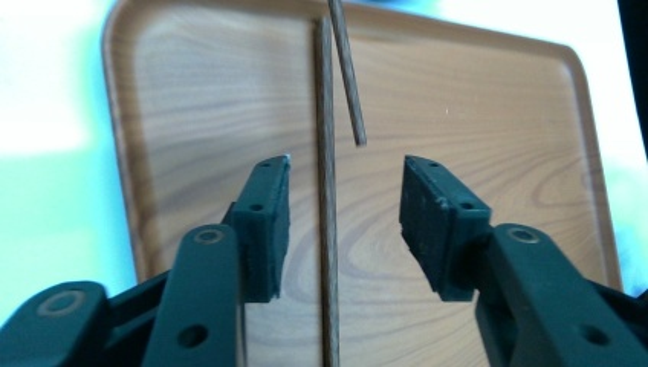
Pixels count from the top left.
How much farther the chopstick near 327,230 is than point 225,207 from the camera: 21 mm.
How much farther the tray near 473,138 is than point 242,78 from the camera: 80 mm.
How much farther point 341,280 is than point 269,344 from the camera: 20 mm.
Point 581,266 appears at a camera distance of 290 mm.
The photo places point 330,74 at a depth of 159 mm.
